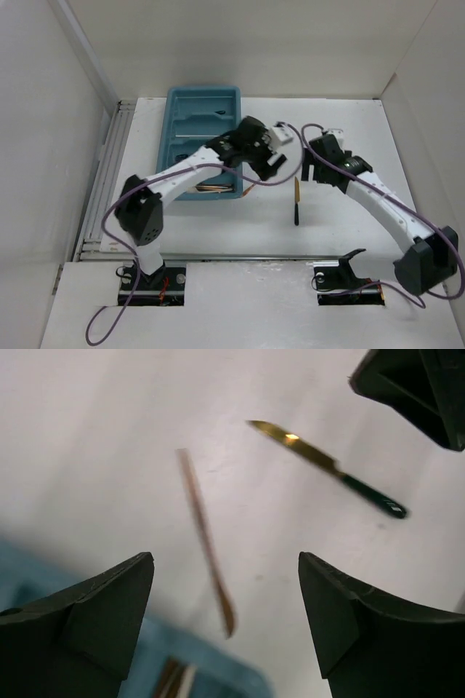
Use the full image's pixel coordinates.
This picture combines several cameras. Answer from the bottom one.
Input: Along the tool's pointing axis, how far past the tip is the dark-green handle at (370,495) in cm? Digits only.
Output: 13.7
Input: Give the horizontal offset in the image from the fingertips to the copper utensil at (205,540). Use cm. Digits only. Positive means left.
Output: +2.5
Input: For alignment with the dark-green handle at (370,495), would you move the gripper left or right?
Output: right
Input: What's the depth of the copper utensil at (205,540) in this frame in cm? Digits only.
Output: 30.7
